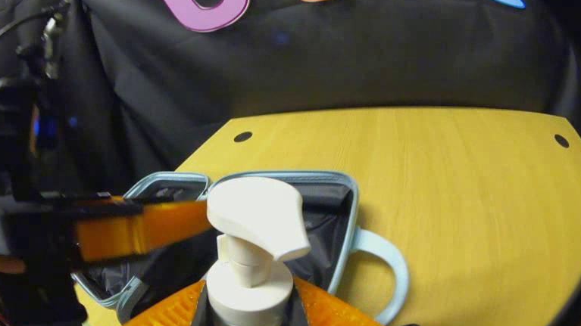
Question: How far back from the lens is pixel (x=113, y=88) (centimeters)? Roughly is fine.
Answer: 74

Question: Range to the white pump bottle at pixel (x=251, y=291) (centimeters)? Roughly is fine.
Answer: 10

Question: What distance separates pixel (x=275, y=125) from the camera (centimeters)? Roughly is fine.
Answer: 66

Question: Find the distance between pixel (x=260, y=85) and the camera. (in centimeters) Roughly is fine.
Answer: 66

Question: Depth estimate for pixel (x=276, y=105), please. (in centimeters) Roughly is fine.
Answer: 70

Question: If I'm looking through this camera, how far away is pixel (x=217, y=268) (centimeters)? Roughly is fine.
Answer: 11

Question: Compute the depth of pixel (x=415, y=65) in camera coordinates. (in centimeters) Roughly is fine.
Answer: 50

